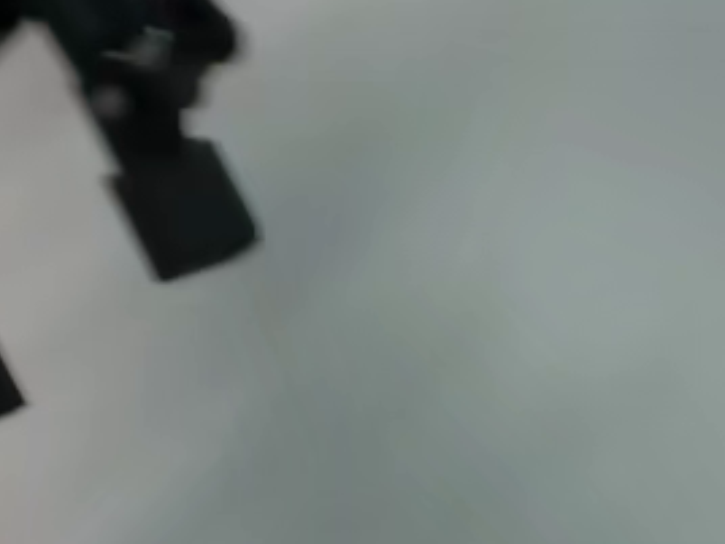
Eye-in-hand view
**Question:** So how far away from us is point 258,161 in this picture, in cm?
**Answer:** 39.7 centimetres

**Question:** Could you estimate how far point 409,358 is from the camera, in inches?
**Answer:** 14.1 inches

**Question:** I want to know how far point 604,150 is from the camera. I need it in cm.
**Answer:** 36.3 centimetres

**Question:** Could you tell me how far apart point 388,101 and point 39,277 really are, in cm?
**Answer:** 9.6 centimetres

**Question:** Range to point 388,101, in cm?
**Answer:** 39.1 centimetres

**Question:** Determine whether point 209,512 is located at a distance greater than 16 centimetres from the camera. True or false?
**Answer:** True

